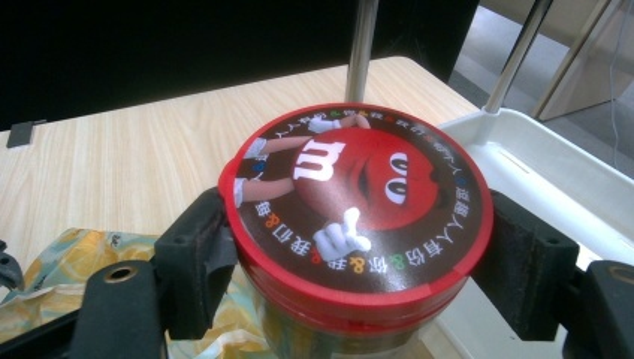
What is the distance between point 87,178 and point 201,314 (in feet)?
1.097

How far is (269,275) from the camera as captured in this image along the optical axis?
0.220ft

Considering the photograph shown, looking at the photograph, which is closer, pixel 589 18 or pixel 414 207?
pixel 414 207

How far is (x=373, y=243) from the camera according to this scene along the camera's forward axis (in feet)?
0.233

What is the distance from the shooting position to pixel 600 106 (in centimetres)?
153.7

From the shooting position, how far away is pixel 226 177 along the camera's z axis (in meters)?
0.084

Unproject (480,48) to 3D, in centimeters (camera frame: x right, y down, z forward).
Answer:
(92.5, -73.5, 181.7)

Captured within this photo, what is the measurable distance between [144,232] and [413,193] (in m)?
0.275

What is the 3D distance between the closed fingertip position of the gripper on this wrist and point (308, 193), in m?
0.034

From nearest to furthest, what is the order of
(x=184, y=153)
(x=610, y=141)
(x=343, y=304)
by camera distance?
1. (x=343, y=304)
2. (x=184, y=153)
3. (x=610, y=141)

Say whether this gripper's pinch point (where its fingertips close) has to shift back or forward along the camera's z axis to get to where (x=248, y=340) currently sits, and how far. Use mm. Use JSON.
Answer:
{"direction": "forward", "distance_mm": 75}

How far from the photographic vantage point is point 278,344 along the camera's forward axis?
0.091m

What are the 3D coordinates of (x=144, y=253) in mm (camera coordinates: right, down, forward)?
(-118, 51, 223)

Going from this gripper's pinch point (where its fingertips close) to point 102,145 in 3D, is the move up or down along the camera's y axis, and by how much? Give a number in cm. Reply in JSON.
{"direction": "up", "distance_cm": 4.4}

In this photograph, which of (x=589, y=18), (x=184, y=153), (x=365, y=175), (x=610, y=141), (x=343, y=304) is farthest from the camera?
(x=610, y=141)

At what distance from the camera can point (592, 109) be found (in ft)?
4.996

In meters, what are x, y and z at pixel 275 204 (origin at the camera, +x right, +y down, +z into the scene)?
(-0.010, 0.006, 0.078)

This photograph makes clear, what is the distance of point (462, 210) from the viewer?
0.079 meters

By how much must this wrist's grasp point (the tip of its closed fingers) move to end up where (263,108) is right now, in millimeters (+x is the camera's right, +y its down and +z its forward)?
(-77, -99, 311)

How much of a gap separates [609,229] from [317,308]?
30.1cm

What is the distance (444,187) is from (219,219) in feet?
0.186

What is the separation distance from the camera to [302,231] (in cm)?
7.3

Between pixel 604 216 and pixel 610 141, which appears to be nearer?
pixel 604 216

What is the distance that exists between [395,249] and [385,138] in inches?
1.39

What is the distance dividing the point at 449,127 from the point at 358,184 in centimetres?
23.9

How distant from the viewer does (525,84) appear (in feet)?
5.401

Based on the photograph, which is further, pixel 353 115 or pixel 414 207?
pixel 353 115
